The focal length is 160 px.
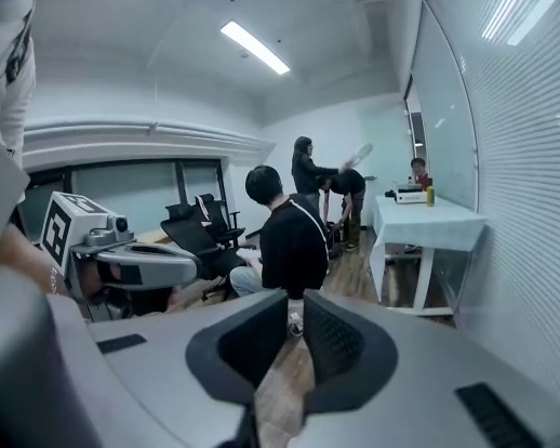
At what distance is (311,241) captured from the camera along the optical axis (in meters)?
0.761

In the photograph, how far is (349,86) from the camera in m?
2.187

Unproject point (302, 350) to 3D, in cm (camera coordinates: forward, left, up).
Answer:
(95.1, -13.1, -84.8)

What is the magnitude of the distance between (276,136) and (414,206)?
3.097 m

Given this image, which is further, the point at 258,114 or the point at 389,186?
the point at 258,114

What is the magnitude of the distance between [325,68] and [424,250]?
353.0 cm

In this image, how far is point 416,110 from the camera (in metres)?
1.662

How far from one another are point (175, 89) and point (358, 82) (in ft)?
10.102

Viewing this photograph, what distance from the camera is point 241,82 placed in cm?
259.4

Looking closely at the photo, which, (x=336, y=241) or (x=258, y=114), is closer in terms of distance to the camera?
(x=336, y=241)

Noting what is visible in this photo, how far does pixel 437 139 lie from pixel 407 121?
4.480 ft

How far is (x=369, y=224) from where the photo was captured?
265.7cm

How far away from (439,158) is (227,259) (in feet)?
7.106

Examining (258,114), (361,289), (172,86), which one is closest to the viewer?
(361,289)

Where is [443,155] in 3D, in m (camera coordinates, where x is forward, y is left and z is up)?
(0.921, -1.383, 0.565)

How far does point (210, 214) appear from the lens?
2.670m

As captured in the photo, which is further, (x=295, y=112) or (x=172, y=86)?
(x=295, y=112)

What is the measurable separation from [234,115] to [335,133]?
203.6 cm

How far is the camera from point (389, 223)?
0.747 metres

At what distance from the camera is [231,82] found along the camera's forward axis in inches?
99.95

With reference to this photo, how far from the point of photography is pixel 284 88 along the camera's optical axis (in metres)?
2.861

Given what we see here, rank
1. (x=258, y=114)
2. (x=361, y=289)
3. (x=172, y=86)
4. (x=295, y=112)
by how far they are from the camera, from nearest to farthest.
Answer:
1. (x=361, y=289)
2. (x=172, y=86)
3. (x=295, y=112)
4. (x=258, y=114)

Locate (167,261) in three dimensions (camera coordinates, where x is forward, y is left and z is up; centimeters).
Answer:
(14.2, 10.9, -3.7)
